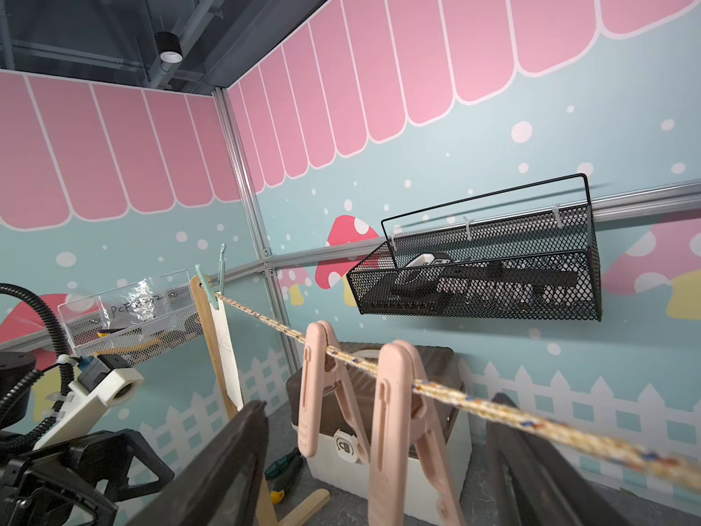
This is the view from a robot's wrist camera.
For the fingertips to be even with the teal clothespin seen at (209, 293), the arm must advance 255mm.
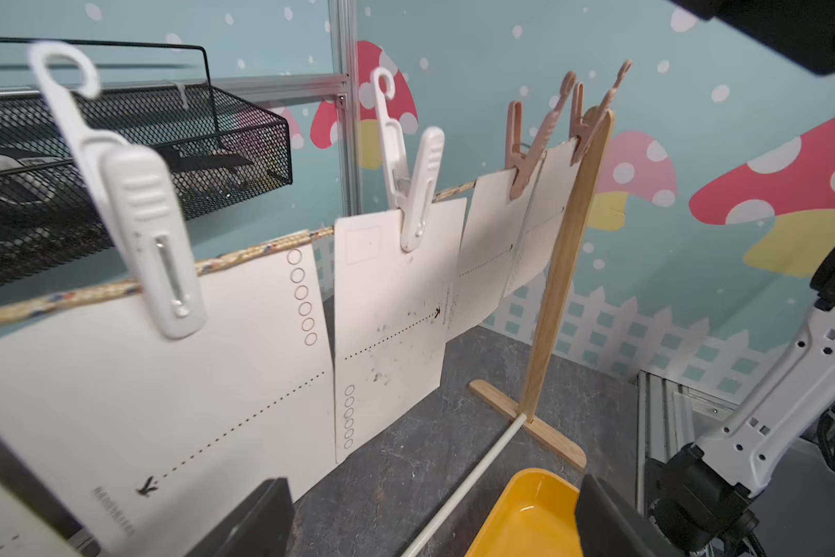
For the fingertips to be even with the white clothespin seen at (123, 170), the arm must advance 25mm.
